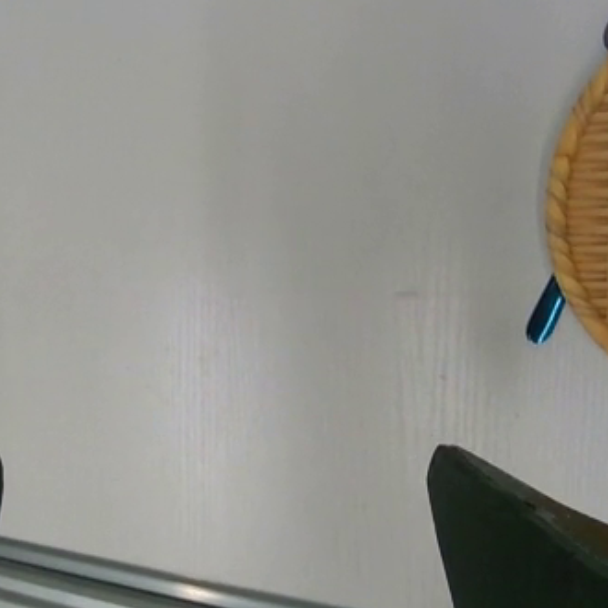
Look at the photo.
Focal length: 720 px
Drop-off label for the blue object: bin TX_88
Must the jaws be moved left so they line up with the spot at pixel (544, 314)?
=> no
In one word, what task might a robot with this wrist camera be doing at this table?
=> Unclear
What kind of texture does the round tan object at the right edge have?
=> Woven, with a braided rim
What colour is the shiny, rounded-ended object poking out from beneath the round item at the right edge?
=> Metallic blue
How far in front of the end effector tip, along its axis, is the spot at pixel (544, 314)?
=> 14.7 centimeters
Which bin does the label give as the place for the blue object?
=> The label says the blue object should go in bin TX_88.
